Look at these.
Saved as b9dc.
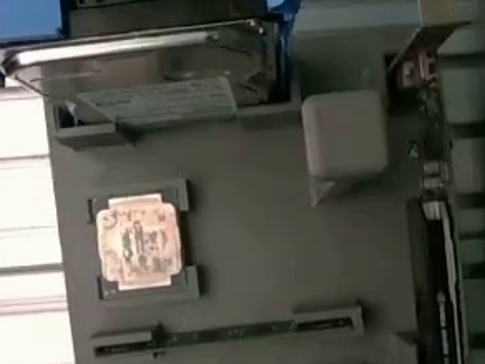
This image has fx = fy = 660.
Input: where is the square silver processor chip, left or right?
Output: left
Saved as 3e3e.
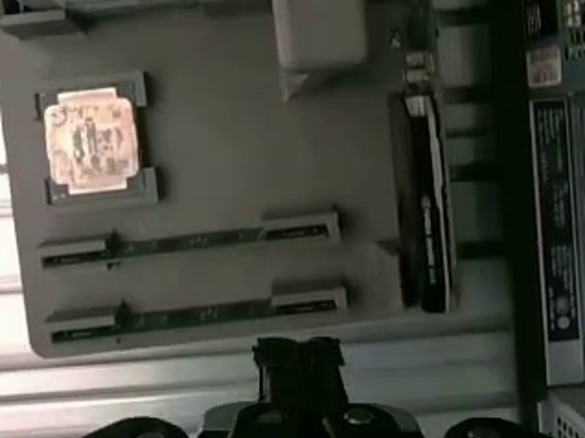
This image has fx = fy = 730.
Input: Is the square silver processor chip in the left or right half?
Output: left
